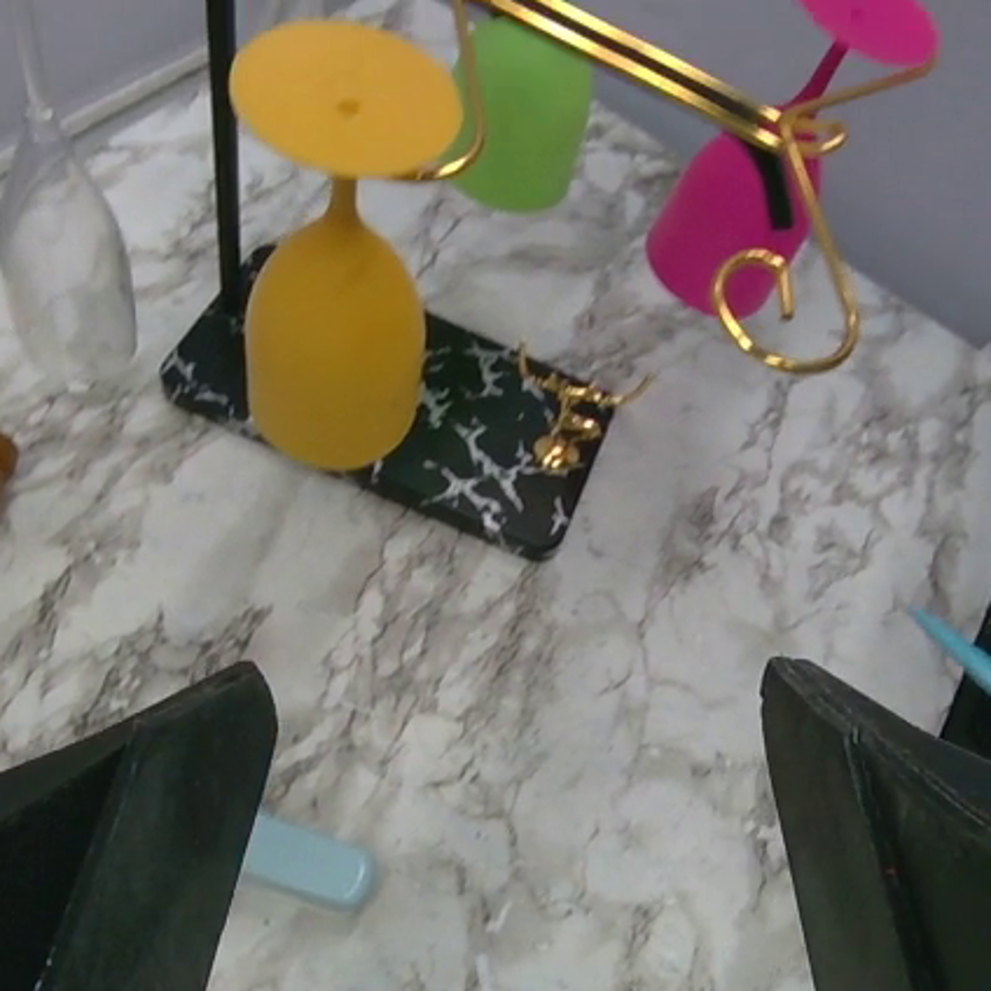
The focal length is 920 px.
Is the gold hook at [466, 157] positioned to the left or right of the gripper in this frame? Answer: left
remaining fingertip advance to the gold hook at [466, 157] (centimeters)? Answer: 22.9 cm
